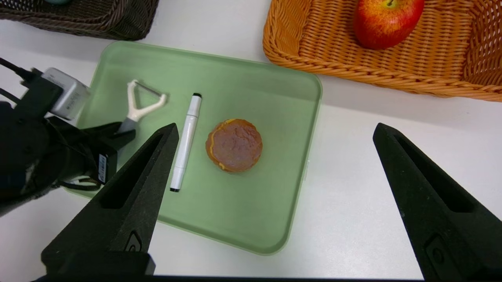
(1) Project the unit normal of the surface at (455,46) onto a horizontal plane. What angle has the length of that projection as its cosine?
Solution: 86 degrees
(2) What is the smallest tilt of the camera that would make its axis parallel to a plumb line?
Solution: 15 degrees
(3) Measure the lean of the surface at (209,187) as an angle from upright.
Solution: 90 degrees
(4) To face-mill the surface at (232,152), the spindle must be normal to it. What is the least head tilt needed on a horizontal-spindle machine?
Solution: 68 degrees
